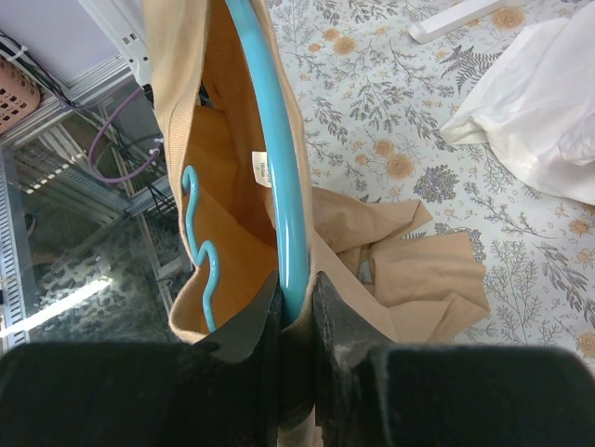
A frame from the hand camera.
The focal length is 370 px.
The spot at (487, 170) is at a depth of 20 inches.
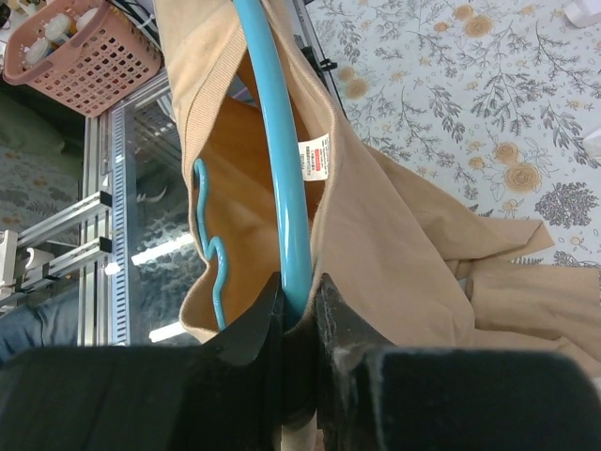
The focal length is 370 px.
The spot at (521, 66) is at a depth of 20 inches.
